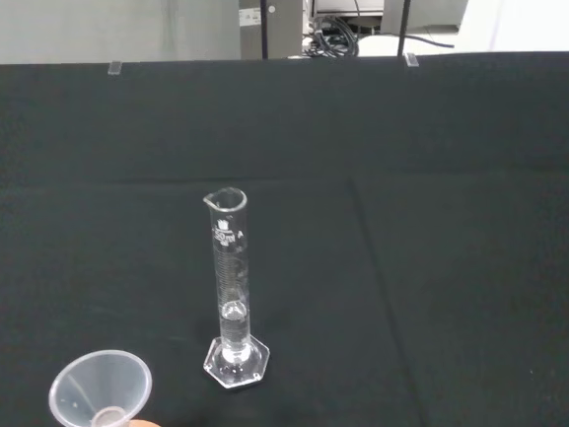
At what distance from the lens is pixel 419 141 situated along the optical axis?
33.46 inches

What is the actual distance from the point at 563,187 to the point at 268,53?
1.502 metres

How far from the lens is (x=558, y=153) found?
2.729 feet

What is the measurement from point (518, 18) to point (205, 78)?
3.481 feet

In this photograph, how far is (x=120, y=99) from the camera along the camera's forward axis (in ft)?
3.031

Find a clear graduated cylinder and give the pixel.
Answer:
(230,293)

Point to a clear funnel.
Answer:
(100, 391)

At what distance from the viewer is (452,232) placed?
70.6 cm

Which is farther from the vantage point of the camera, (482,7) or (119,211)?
(482,7)

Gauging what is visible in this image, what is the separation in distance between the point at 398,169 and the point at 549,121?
0.874 feet

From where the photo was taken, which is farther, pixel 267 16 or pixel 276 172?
pixel 267 16

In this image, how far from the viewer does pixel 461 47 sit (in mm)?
1959

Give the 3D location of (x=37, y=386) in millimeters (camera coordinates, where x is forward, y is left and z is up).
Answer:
(540, 220, -155)

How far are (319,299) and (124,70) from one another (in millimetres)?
576

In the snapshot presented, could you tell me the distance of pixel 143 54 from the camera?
63.56 inches

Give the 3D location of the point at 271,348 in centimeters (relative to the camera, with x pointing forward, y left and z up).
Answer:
(57.4, 1.2, -13.0)

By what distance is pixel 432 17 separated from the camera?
2.296m

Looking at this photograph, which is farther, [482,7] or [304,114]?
[482,7]

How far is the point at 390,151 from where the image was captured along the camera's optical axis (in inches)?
32.66
